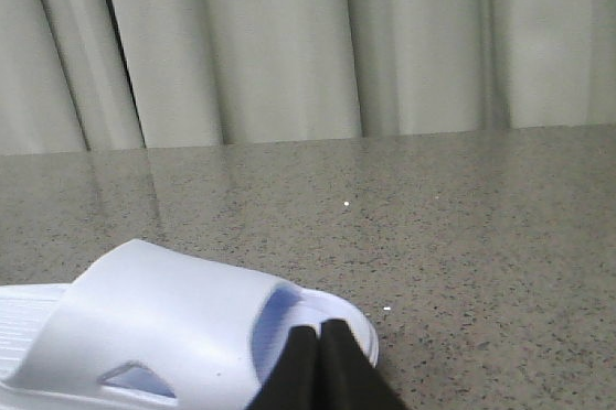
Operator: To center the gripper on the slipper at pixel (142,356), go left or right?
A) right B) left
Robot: B) left
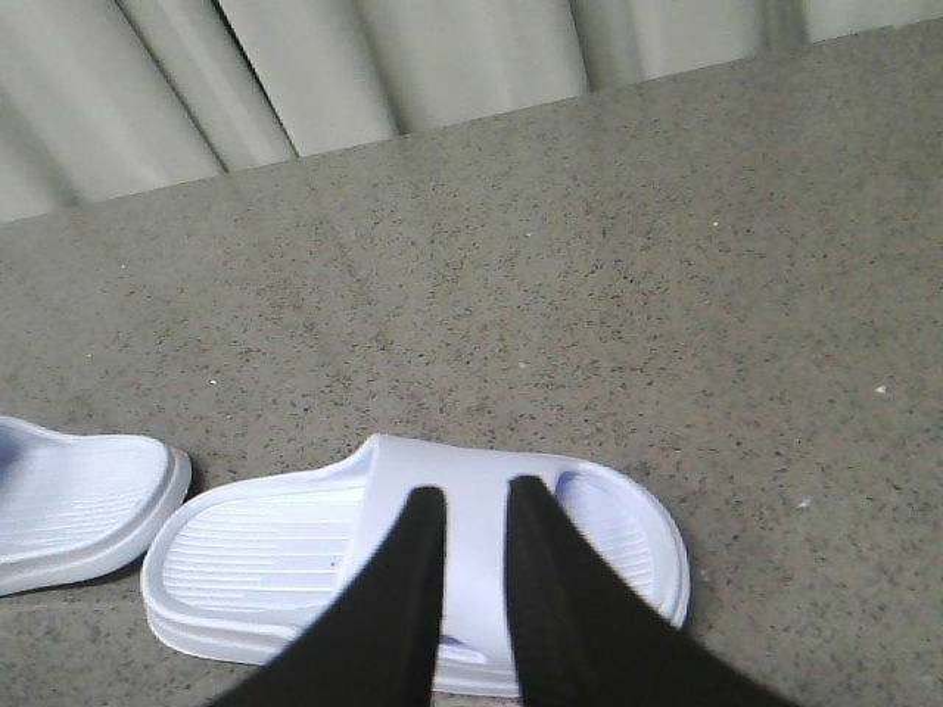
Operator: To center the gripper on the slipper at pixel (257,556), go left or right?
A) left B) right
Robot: A) left
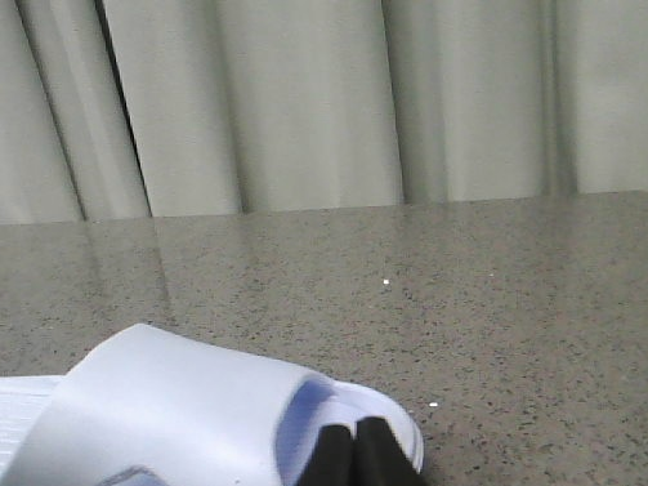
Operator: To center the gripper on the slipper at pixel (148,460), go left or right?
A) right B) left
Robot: B) left
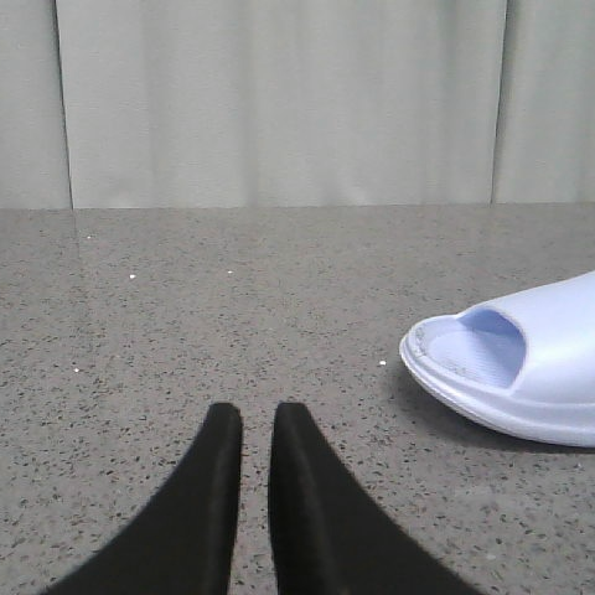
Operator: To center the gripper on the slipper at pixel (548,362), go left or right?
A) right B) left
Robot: A) right
